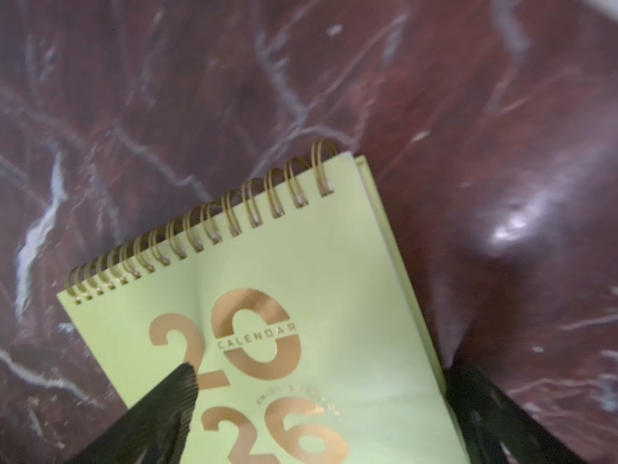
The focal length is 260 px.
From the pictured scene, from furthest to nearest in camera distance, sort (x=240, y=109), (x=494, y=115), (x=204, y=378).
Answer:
(x=204, y=378)
(x=240, y=109)
(x=494, y=115)

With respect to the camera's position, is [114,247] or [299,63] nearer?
[299,63]

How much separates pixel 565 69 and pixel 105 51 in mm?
143

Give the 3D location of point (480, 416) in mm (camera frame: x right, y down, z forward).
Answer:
(53, 53, 78)

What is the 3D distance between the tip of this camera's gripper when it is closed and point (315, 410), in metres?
0.01

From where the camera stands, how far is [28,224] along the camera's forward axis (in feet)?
0.47

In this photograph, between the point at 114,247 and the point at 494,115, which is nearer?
the point at 494,115

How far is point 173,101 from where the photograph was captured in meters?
0.10

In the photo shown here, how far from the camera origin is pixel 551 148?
0.214 feet

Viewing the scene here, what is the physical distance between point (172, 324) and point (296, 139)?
0.277 ft

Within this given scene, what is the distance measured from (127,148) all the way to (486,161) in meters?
0.13

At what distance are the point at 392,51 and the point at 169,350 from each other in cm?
13.2

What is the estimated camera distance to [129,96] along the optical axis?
100mm

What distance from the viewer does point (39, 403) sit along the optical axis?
0.21 metres

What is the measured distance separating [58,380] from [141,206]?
0.541 feet

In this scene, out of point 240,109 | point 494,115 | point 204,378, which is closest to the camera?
point 494,115

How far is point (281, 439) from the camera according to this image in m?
0.11

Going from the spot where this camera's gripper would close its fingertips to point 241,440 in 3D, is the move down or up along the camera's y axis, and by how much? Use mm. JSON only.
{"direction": "down", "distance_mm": 38}

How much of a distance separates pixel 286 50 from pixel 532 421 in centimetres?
11.7

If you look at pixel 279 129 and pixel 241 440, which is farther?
pixel 241 440

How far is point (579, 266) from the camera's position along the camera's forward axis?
0.234 ft

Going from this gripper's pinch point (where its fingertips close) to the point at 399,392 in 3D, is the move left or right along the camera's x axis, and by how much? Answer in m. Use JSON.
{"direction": "right", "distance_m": 0.025}

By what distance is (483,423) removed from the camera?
7.6 centimetres

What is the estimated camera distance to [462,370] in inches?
3.42

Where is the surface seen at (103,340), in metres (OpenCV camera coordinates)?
(-0.095, 0.047, 0.127)

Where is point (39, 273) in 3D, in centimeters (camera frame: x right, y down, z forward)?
(-15.2, 2.2, 15.6)

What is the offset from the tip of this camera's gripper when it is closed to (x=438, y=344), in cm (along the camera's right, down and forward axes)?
(4.2, -1.1, -0.2)
